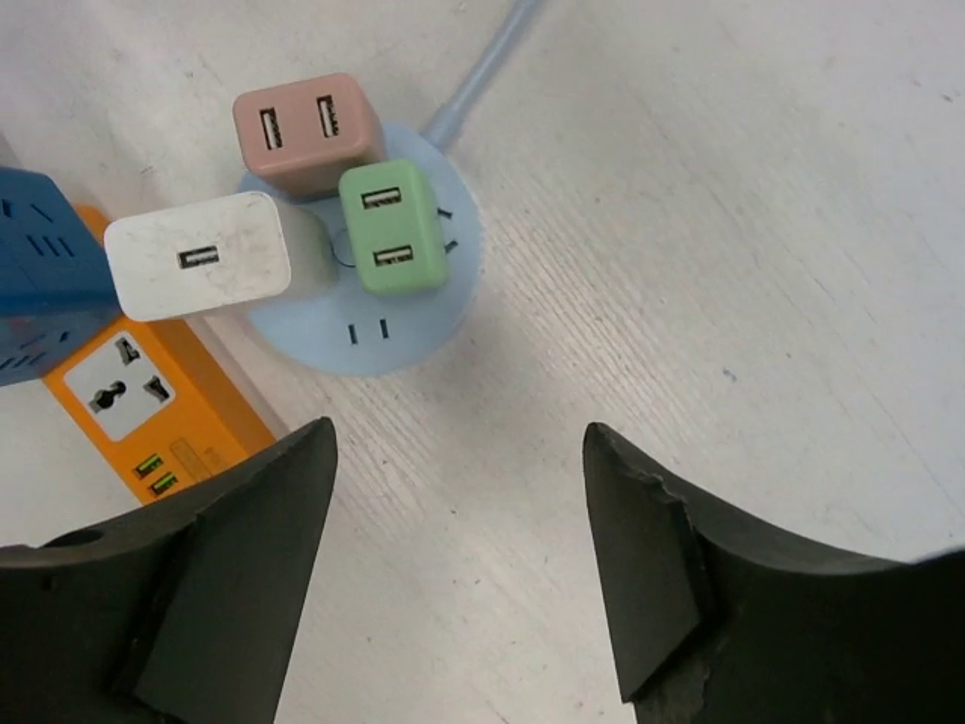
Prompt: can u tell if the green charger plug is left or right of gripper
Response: left

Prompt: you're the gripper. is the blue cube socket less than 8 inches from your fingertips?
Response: Yes

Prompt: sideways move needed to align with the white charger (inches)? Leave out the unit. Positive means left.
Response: +2.5

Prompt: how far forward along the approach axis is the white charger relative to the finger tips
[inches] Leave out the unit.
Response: 2.3

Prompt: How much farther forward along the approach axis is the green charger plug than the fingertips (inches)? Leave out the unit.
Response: 2.9

